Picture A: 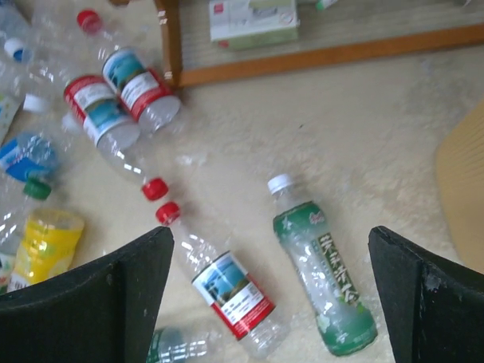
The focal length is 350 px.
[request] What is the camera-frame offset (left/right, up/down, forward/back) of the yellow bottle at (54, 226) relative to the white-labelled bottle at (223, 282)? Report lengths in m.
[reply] left by 0.229, then up by 0.062, then forward by 0.043
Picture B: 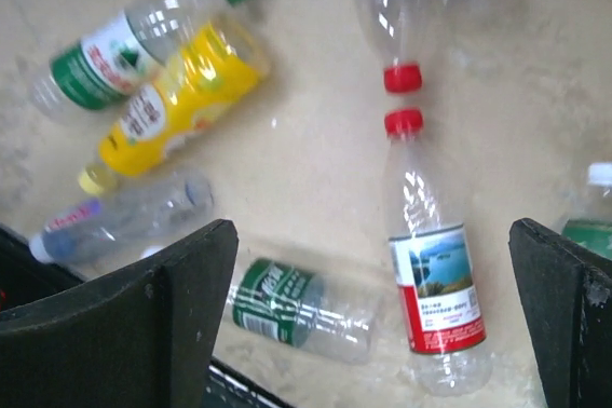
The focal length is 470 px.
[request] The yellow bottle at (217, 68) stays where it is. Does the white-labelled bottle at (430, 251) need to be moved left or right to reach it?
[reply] left
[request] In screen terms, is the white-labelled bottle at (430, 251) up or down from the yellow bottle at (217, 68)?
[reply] down
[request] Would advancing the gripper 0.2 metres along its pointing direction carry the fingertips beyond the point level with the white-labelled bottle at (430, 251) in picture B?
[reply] yep
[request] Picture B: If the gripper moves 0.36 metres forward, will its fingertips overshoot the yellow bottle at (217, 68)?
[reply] yep
